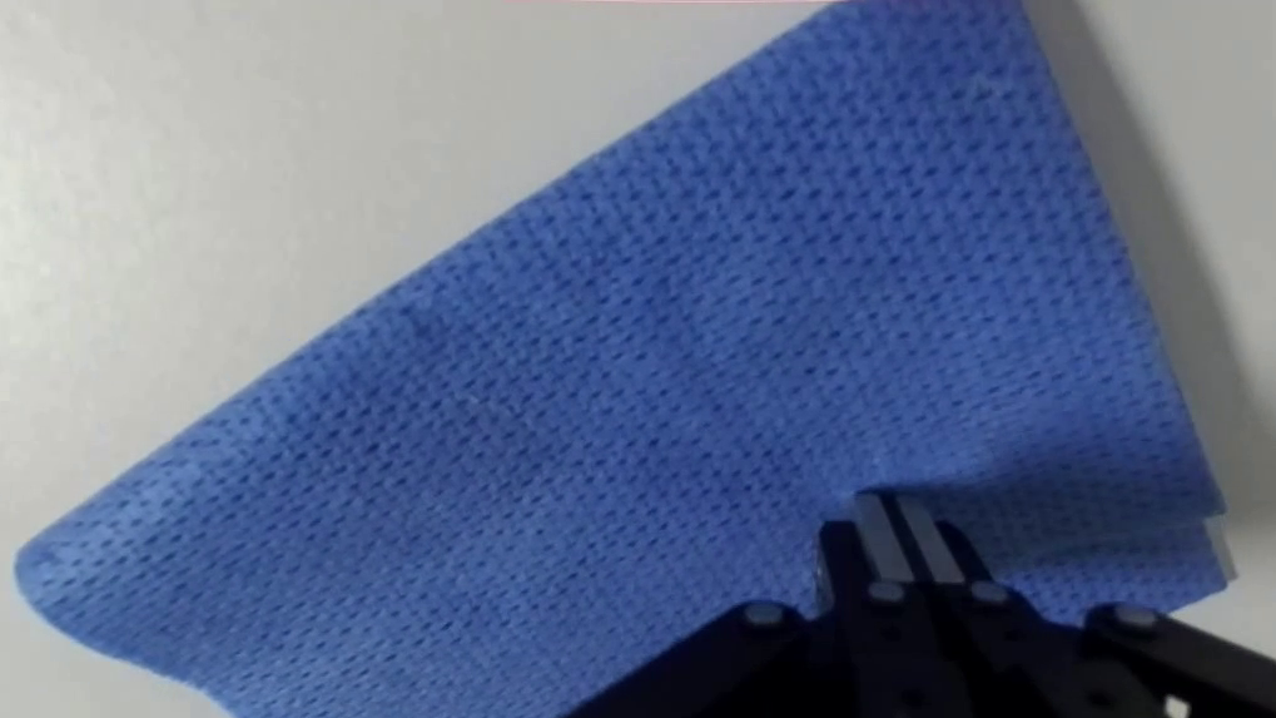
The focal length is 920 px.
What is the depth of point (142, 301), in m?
0.16
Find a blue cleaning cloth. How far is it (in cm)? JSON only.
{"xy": [800, 311], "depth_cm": 15.3}
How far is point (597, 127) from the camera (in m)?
0.15
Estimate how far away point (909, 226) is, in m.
0.15
